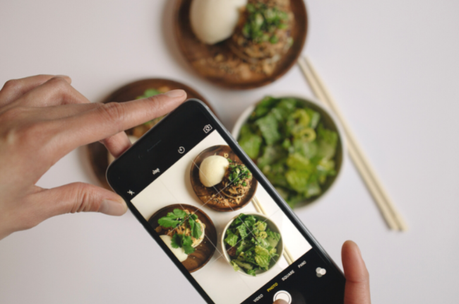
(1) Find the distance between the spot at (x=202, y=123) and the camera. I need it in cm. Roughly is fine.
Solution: Along the camera's viewing axis, the spot at (x=202, y=123) is 24 centimeters out.
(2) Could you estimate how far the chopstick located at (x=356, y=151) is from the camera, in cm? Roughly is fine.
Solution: The distance from the camera to the chopstick located at (x=356, y=151) is 40 centimeters.
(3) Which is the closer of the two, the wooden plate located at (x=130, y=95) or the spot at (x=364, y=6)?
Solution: Comparing the wooden plate located at (x=130, y=95) with the spot at (x=364, y=6), the nearer to the camera is the wooden plate located at (x=130, y=95).
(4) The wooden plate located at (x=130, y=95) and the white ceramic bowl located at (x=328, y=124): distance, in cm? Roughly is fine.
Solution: Between the wooden plate located at (x=130, y=95) and the white ceramic bowl located at (x=328, y=124), the distance is 22 centimeters.
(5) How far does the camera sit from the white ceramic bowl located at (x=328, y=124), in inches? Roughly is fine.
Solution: Looking through the camera, the white ceramic bowl located at (x=328, y=124) is about 14 inches away.
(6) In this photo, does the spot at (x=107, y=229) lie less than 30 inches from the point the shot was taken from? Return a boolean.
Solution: True
